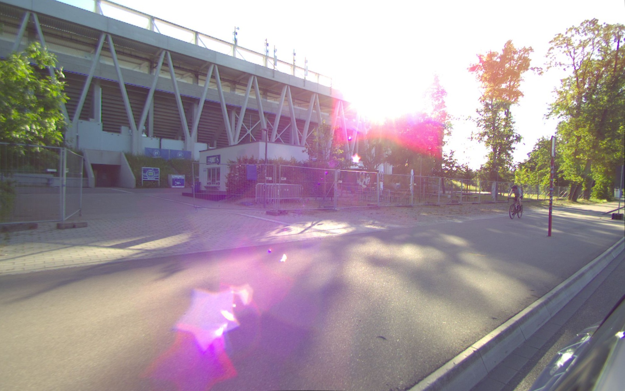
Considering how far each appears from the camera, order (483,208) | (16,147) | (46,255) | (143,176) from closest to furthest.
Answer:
(46,255) < (16,147) < (483,208) < (143,176)

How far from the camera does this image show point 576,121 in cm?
3920

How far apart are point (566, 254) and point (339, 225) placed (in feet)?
18.9

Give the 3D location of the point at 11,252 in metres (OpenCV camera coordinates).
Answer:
(-5.21, 1.02, 5.68)

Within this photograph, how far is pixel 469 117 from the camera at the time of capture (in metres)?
42.9

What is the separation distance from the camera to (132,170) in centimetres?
4005

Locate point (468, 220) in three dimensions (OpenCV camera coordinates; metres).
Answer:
(6.61, 1.15, 13.30)

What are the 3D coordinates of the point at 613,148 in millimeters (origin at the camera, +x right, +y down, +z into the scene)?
(40804, -5570, 43216)

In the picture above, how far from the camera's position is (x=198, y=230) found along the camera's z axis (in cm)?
855

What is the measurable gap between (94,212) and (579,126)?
51.5m

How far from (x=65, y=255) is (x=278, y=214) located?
810cm

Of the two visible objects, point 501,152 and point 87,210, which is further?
point 501,152

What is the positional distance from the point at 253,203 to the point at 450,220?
9987mm

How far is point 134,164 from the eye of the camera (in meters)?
41.7

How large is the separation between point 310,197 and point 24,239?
666 inches

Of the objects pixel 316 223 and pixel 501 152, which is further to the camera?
pixel 501 152

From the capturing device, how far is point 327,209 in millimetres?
15535

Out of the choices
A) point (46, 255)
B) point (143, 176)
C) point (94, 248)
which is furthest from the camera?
point (143, 176)

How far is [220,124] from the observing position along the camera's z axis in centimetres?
7110

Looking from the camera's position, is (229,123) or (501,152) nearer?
(501,152)

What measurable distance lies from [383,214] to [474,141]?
111 ft

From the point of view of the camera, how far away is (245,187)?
64.0 ft

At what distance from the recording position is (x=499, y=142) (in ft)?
130
